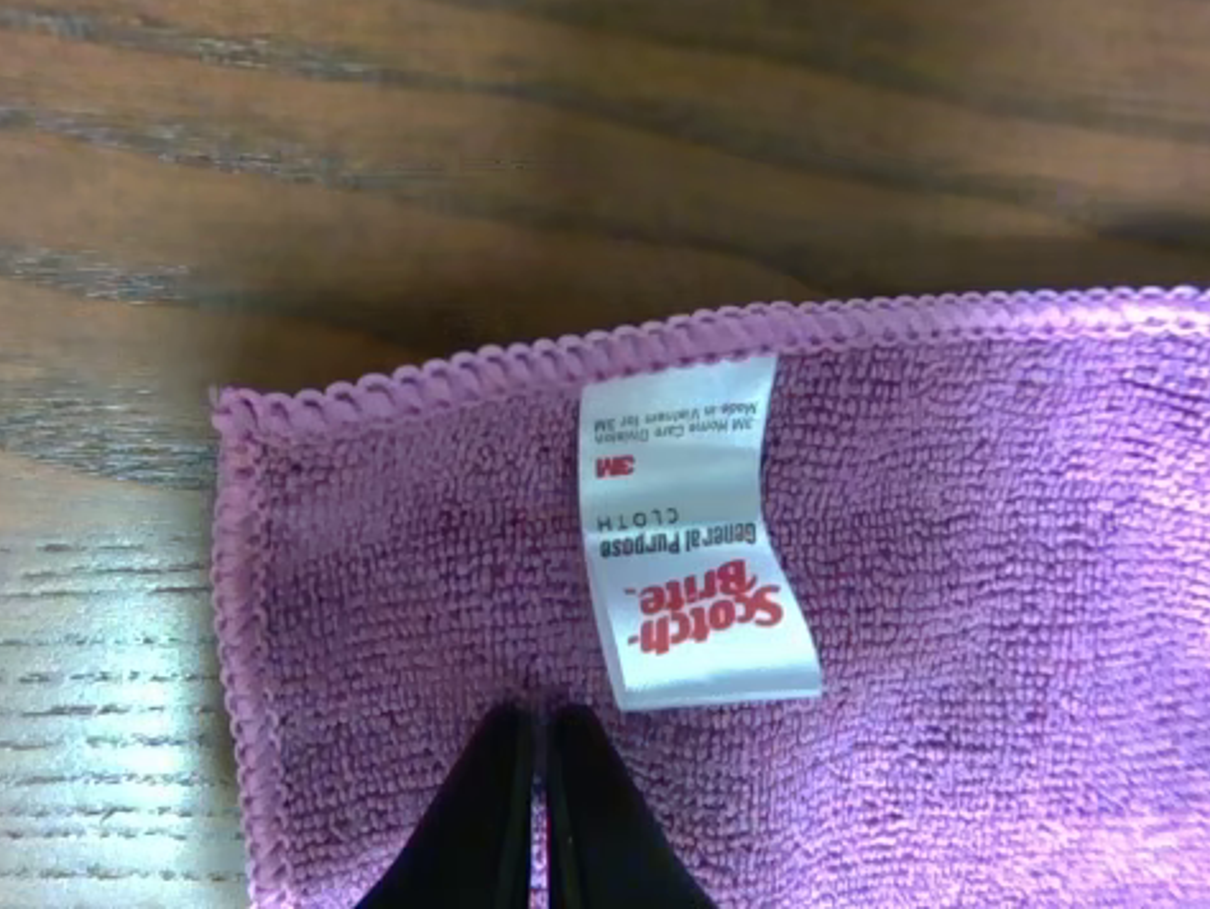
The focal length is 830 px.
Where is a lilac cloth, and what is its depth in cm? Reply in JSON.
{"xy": [1055, 453], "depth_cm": 9.8}
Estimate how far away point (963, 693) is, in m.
0.102
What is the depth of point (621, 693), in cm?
9.5
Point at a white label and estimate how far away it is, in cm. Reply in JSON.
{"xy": [705, 631], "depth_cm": 9.4}
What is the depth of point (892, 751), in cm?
10.2
